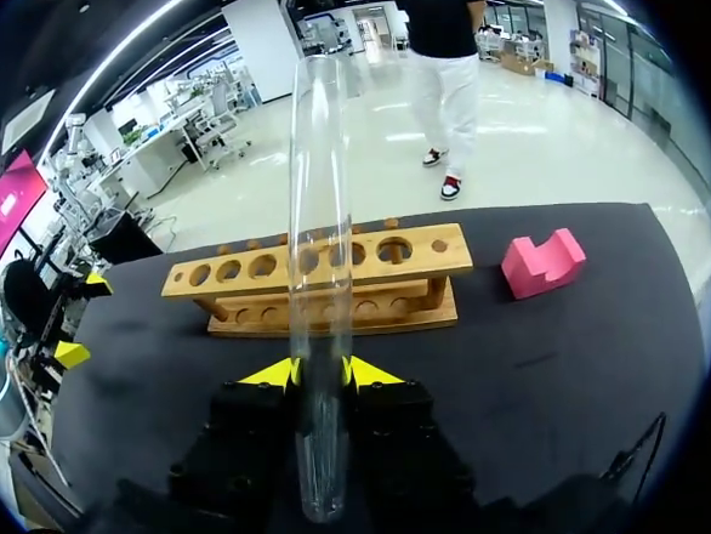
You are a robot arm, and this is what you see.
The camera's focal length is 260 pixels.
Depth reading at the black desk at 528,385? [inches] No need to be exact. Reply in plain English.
About 6 inches.
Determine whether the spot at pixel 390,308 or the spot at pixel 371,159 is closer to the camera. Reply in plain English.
The spot at pixel 390,308 is closer to the camera.
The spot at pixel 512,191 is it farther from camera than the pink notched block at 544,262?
Yes.
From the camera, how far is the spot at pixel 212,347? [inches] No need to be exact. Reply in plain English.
Around 9 inches.
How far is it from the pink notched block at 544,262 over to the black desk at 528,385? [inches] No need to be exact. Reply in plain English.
They're about 4 inches apart.
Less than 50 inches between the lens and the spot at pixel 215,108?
No.
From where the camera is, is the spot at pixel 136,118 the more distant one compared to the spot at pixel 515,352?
Yes.
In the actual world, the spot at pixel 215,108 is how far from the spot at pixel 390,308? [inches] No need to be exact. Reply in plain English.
Straight line: 129 inches.
